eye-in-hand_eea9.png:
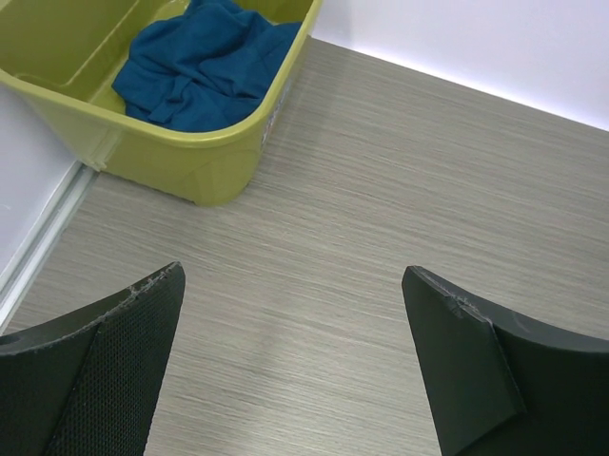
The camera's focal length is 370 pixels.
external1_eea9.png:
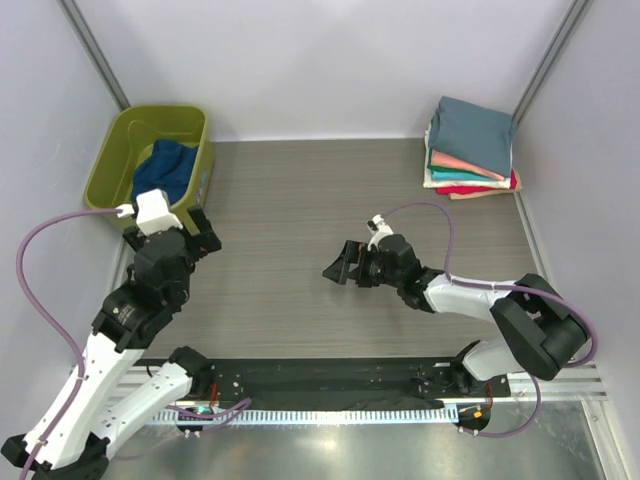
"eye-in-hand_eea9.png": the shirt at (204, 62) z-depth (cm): 48.4
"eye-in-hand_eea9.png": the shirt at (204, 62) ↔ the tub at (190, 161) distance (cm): 20.0
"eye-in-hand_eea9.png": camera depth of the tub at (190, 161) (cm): 35.7
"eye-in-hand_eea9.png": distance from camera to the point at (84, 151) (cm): 41.2
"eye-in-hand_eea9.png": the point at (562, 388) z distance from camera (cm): 6.3
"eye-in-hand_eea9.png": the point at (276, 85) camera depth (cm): 34.7
